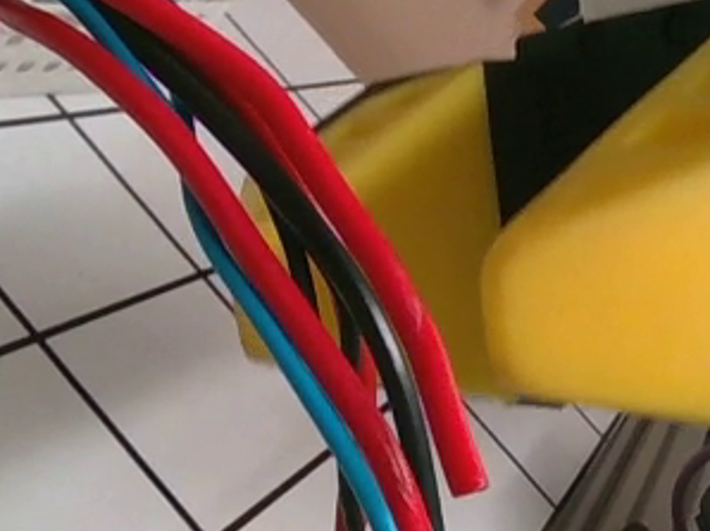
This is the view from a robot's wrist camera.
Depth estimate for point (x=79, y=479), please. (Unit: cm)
32.1 cm

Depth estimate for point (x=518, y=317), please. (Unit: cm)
8.9 cm

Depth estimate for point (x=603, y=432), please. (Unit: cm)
58.1 cm

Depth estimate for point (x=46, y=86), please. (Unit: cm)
44.5 cm

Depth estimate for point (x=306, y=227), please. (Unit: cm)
8.2 cm

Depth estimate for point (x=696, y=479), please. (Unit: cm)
61.0 cm

